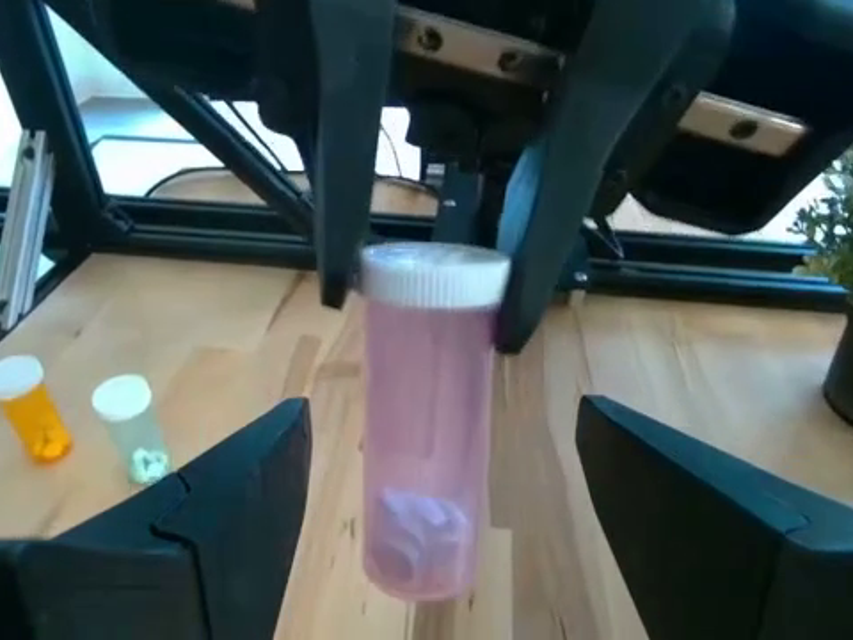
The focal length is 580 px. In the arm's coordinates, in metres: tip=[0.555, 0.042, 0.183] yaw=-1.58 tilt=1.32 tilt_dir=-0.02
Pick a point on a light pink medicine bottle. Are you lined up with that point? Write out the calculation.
Light pink medicine bottle: at (432, 285)
Spot straight below the gripper: (455, 419)
Offset right in the picture ≈ -0.006 m
Offset up in the picture ≈ 0.006 m
Picture right, in the arm's axes = (cos(yaw), sin(yaw)) = (cos(-1.58), sin(-1.58)) = (-0.009, -1.000)
Picture up, in the arm's axes = (-sin(yaw), cos(yaw)) = (1.000, -0.009)
Move = offset right * picture right + offset up * picture up = -0.006 * (-0.009, -1.000) + 0.006 * (1.000, -0.009) = (0.006, 0.006) m
Goal = tip + move = (0.555, 0.042) + (0.006, 0.006) = (0.561, 0.048) m
Distance to move = sqrt(0.006^2 + 0.006^2) = 0.008 m
Lined up (within 0.02 m)? 0.008 < 0.02, so yes
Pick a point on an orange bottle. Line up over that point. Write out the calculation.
Orange bottle: at (15, 376)
Spot straight below the gripper: (455, 419)
Offset right in the picture ≈ -0.209 m
Offset up in the picture ≈ 0.150 m
Picture right, in the arm's axes = (cos(yaw), sin(yaw)) = (cos(-1.58), sin(-1.58)) = (-0.009, -1.000)
Picture up, in the arm's axes = (-sin(yaw), cos(yaw)) = (1.000, -0.009)
Move = offset right * picture right + offset up * picture up = -0.209 * (-0.009, -1.000) + 0.150 * (1.000, -0.009) = (0.152, 0.208) m
Goal = tip + move = (0.555, 0.042) + (0.152, 0.208) = (0.707, 0.250) m
Distance to move = sqrt(0.152^2 + 0.208^2) = 0.258 m
Already lined up (within 0.02 m)? 0.258 >= 0.02, so no
